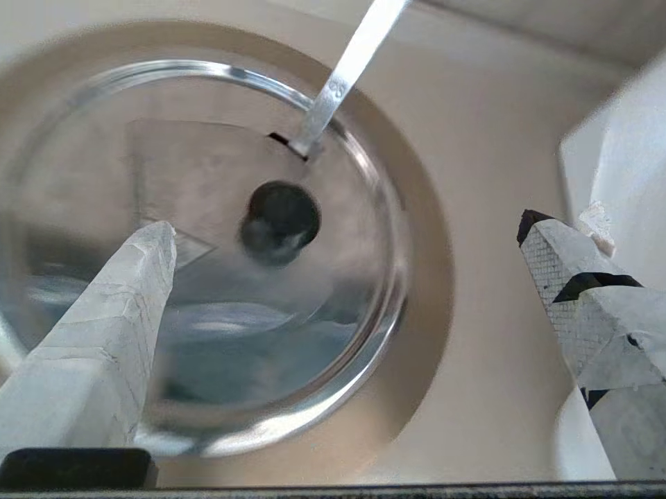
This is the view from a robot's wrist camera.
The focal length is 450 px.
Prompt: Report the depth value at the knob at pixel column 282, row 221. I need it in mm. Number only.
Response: 255

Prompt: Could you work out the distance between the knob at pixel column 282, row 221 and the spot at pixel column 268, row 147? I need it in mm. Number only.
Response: 67

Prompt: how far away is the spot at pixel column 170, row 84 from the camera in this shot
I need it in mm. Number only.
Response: 289

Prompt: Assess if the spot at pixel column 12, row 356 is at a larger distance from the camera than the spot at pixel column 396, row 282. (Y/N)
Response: N

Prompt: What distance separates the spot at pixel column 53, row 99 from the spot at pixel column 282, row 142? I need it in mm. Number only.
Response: 140

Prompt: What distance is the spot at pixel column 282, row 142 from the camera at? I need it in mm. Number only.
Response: 301

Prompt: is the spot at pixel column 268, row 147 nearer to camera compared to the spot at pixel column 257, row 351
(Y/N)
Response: N

